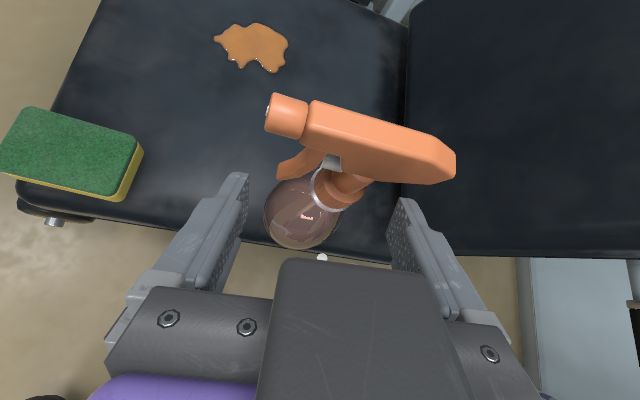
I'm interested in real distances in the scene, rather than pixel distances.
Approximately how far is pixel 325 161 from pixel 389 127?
0.044 meters

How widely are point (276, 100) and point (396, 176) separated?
7.9cm

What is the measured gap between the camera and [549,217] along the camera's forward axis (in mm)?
234

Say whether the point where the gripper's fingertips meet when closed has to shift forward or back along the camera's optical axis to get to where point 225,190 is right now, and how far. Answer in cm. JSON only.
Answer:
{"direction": "back", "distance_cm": 3.0}

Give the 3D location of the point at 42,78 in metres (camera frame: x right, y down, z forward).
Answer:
(-0.793, -0.347, 0.775)

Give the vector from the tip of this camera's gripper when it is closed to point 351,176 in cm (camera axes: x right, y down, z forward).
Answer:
(1.8, -1.7, 0.3)

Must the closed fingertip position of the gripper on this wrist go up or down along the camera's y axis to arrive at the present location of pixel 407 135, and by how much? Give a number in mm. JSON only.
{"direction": "up", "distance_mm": 35}

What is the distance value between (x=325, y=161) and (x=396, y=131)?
0.151 feet

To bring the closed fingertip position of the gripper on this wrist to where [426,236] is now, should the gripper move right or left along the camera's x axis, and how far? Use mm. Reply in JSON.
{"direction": "right", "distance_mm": 48}

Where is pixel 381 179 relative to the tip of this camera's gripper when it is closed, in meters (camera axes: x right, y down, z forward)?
(0.036, -0.016, 0.004)

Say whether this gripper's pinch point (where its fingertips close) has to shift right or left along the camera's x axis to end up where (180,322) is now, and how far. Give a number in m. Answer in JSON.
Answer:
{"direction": "left", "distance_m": 0.033}

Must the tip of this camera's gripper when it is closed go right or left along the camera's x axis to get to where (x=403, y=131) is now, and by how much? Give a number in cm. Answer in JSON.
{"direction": "right", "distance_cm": 4.0}

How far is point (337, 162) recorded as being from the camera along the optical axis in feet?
0.532

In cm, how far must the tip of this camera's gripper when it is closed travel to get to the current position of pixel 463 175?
21.3

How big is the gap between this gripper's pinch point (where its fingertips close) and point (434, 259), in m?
0.069

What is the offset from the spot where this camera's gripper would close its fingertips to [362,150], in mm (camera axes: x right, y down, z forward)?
(19, -27, -28)

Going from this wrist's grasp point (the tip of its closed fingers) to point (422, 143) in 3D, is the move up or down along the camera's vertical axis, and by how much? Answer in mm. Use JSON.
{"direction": "up", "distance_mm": 31}

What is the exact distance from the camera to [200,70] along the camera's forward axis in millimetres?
342

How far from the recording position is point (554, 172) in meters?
0.240

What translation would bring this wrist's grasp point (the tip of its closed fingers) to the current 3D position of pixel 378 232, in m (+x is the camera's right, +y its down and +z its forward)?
(0.079, 0.041, 0.212)
